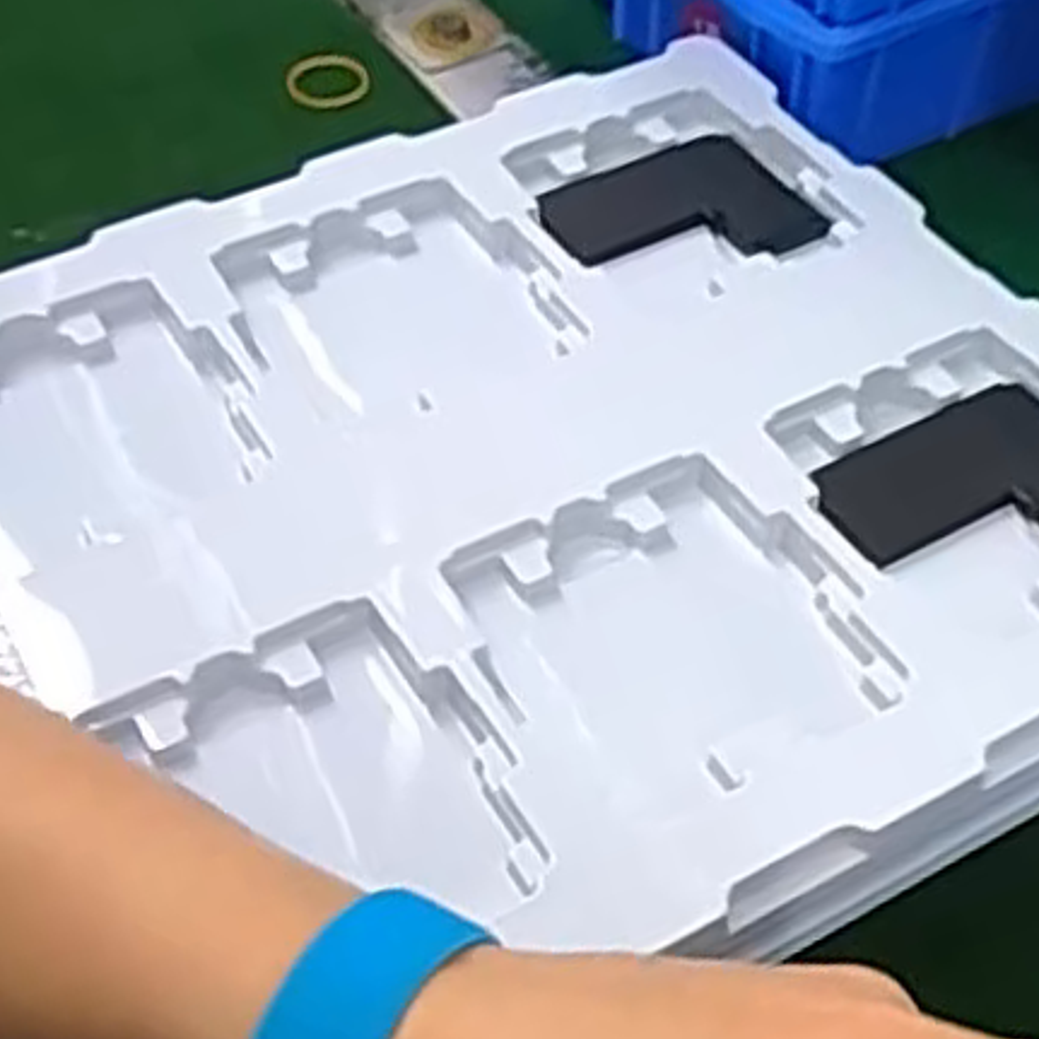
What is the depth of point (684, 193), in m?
0.462
